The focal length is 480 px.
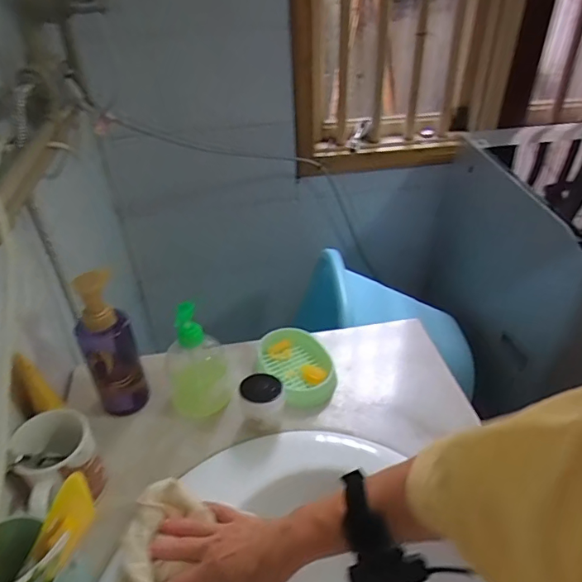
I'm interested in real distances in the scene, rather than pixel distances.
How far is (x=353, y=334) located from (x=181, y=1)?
0.92 meters

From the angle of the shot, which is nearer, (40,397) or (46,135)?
(40,397)

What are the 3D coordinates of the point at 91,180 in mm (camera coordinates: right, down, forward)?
(-484, -268, 1156)

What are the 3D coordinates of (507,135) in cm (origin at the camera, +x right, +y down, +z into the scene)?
(54.8, -39.3, 120.7)

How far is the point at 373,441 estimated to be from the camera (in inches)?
24.09

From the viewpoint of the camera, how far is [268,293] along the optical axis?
147.8 centimetres

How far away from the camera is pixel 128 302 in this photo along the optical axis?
1.38m

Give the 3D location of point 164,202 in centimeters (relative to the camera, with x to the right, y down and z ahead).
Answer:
(-33.0, -23.1, 124.0)

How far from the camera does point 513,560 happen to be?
315 millimetres

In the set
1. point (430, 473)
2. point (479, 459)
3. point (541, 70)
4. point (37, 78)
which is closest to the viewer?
point (479, 459)

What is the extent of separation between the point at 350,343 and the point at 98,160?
77.2 centimetres

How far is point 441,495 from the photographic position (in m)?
0.36

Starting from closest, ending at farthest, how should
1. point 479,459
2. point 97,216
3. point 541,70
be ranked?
point 479,459
point 97,216
point 541,70

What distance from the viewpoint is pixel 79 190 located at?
1163 millimetres

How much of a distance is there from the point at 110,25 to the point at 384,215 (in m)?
0.87

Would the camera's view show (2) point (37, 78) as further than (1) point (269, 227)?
No

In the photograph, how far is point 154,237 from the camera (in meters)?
1.30

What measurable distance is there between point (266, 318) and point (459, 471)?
1.19 metres

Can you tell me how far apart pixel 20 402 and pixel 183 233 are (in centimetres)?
81.8

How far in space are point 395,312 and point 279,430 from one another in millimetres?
666

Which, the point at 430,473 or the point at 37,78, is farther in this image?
the point at 37,78

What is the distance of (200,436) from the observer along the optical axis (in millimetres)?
626

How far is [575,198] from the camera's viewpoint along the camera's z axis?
56.44 inches
